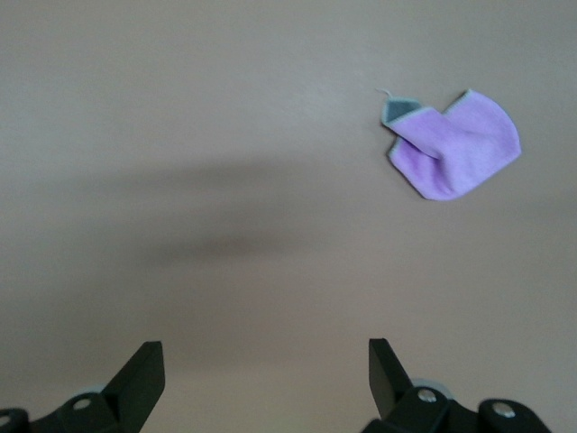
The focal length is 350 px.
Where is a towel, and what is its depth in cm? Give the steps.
Pixel: (455, 145)
Edge pixels: (389, 151), (520, 139)
Size in the image = sqrt((520 - 389)**2 + (151 - 139)**2) = 132 px
Physical size ~ 18.5 cm
Depth = focal length * physical size / size in the image = 350 * 18.5 / 132 = 49.1 cm
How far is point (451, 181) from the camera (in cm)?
47.3
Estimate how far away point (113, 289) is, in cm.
51.9
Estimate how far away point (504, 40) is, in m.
0.451
